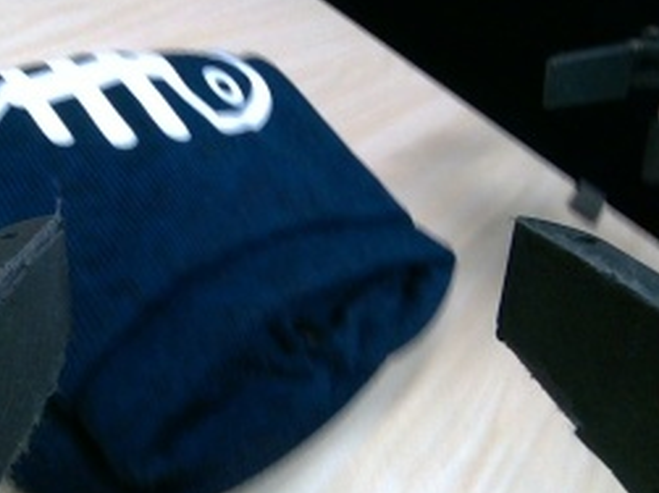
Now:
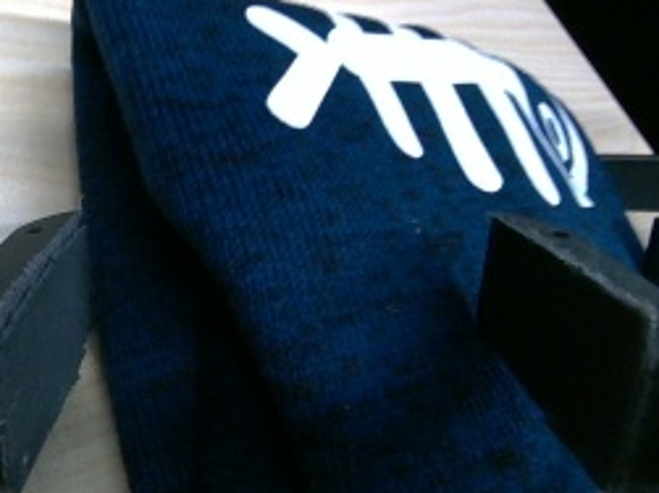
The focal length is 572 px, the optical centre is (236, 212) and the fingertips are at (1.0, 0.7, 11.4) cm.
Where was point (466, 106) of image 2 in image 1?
[110, 97]
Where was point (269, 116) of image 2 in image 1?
out of view
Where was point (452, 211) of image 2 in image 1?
[95, 168]
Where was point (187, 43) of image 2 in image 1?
out of view
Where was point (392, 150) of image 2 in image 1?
[48, 147]
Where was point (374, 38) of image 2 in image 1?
[35, 77]
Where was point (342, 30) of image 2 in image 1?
[9, 80]
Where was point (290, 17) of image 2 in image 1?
out of view
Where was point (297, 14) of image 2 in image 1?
out of view
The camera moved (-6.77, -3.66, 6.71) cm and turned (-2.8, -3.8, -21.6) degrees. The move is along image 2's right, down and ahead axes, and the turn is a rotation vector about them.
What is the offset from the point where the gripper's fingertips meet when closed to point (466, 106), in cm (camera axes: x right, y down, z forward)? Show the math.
Same point in image 1: (110, 97)
Lens distortion: small
With the camera's turn undone = (110, 97) rotated by (2.8, 3.8, 21.6) degrees = (203, 38)
Disparity in x = 203 - 466 = -263 px
Pixels from centre = 203 - 236 = -33 px
Depth = (focal length · move right - pixels from centre · move ahead) / disparity = (572 · (-6.77) - (-33) · 6.71) / (-263) = (-3872.44 - (-221.43)) / (-263) = -3651.01 / (-263) = 13.9 cm
Right of the camera = (x - centre x) · depth / focal length = (466 - 236) · 13.9 / 572 = 5.6 cm
Down from the camera = (y - centre y) · depth / focal length = (106 - 212) · 13.9 / 572 = -2.6 cm
From the fingertips = (right, down, depth) - fingertips = (5.6, -2.6, 13.9) - (1.0, 0.7, 11.4) = (4.6, -3.3, 2.5) cm
Between the fingers? no
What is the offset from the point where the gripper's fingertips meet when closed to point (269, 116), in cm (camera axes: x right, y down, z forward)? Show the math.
Same point in image 1: out of view, so can't triangulate
Depth by eye ≈ 10.6 cm
Right of the camera = (x - centre x) · depth / focal length = (269 - 236) · 10.6 / 572 = 0.6 cm
Down from the camera = (y - centre y) · depth / focal length = (116 - 212) · 10.6 / 572 = -1.8 cm
From the fingertips = (right, down, depth) - fingertips = (0.6, -1.8, 10.6) - (1.0, 0.7, 11.4) = (-0.4, -2.5, -0.8) cm
Between the fingers? no
